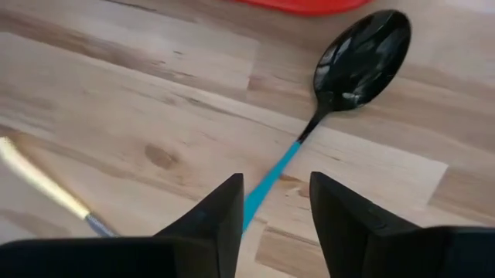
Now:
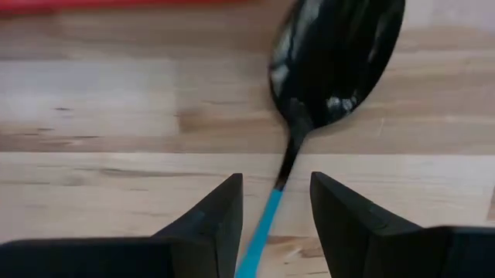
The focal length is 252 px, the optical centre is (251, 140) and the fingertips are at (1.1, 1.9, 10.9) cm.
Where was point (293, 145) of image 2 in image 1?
[316, 118]
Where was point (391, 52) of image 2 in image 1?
[396, 71]
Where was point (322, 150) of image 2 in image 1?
[334, 126]
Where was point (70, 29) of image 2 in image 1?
[202, 6]
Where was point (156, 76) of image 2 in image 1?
[244, 50]
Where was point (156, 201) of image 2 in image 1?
[215, 129]
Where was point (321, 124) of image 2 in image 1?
[338, 109]
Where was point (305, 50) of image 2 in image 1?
[343, 60]
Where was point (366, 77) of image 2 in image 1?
[376, 87]
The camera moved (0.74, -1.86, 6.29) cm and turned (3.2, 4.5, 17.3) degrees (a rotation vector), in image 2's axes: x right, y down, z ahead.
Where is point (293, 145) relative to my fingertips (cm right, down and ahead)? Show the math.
In image 1: (316, 118)
Lens distortion: small
Corrected for the turn = (316, 118) rotated by (-3.2, -4.5, -17.3) degrees = (288, 117)
Shift in y = 117 - 145 = -28 px
Pixels from centre = 117 - 140 = -23 px
Depth = (focal length * move down - pixels from centre * move ahead) / shift = (252 * (-1.86) - (-23) * 6.29) / (-28) = (-468.72 - (-144.67)) / (-28) = -324.05 / (-28) = 11.6 cm
Right of the camera = (x - centre x) * depth / focal length = (293 - 251) * 11.6 / 252 = 1.9 cm
Down from the camera = (y - centre y) * depth / focal length = (145 - 140) * 11.6 / 252 = 0.2 cm
Offset = (right, down, depth) - fingertips = (1.9, 0.2, 11.6) - (1.1, 1.9, 10.9) = (0.8, -1.7, 0.7) cm
Would closing now pinch that exact spot? maybe
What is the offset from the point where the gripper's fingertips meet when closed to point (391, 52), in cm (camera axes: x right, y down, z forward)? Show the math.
In image 1: (396, 71)
Lens distortion: small
Corrected for the turn = (396, 71) rotated by (-3.2, -4.5, -17.3) degrees = (346, 53)
Shift in x = 346 - 391 = -45 px
Pixels from centre = 346 - 251 = 95 px
Depth = (focal length * move right - pixels from centre * move ahead) / shift = (252 * 0.74 - 95 * 6.29) / (-45) = (186.48 - 597.55) / (-45) = -411.07 / (-45) = 9.1 cm
Right of the camera = (x - centre x) * depth / focal length = (391 - 251) * 9.1 / 252 = 5.1 cm
Down from the camera = (y - centre y) * depth / focal length = (52 - 140) * 9.1 / 252 = -3.2 cm
Offset = (right, down, depth) - fingertips = (5.1, -3.2, 9.1) - (1.1, 1.9, 10.9) = (4.0, -5.1, -1.8) cm
Would closing now pinch that exact spot? no
